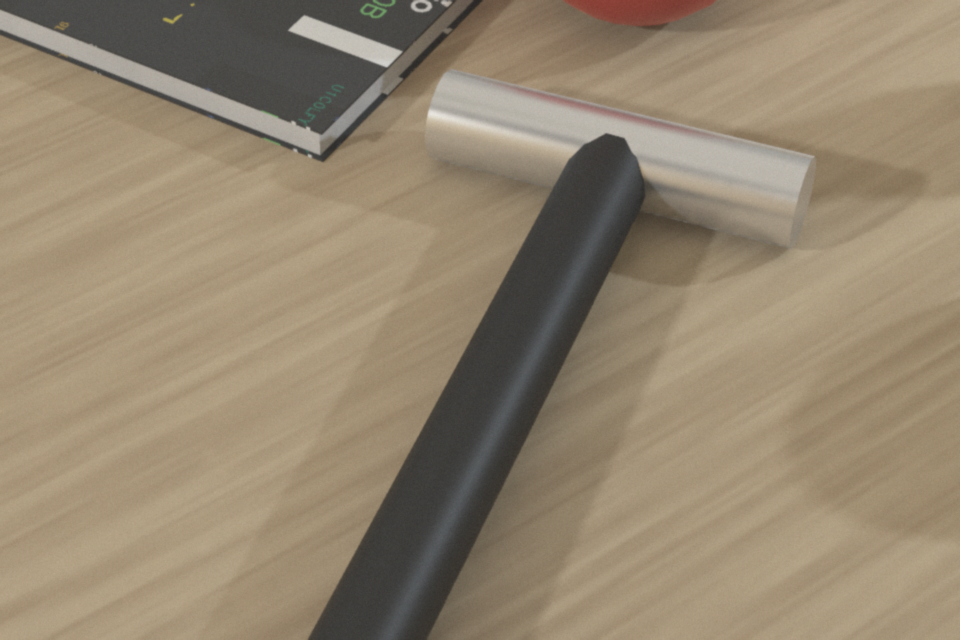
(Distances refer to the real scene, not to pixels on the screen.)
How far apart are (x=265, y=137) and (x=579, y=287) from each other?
0.13m

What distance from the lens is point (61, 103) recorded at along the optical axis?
2.249 ft

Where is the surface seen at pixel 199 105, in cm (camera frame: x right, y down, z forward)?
(-8.5, -6.5, 68.2)

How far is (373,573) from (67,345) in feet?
0.44

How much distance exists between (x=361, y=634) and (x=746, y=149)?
0.653 feet

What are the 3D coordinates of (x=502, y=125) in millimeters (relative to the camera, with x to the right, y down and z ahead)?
(6, -56, 644)

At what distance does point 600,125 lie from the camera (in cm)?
63.8

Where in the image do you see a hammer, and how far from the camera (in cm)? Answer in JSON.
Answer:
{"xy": [539, 311], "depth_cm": 58.6}

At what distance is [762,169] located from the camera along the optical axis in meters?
0.63

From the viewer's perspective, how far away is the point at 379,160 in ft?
2.19

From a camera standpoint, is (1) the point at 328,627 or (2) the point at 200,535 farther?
(2) the point at 200,535

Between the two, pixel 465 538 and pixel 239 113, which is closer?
pixel 465 538

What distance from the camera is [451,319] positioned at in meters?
0.62

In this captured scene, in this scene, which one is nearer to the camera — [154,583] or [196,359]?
[154,583]

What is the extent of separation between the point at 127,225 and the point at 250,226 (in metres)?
0.04

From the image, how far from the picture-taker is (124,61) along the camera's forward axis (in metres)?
0.69

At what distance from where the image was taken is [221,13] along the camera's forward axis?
70.0 cm

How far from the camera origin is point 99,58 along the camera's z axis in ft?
2.27
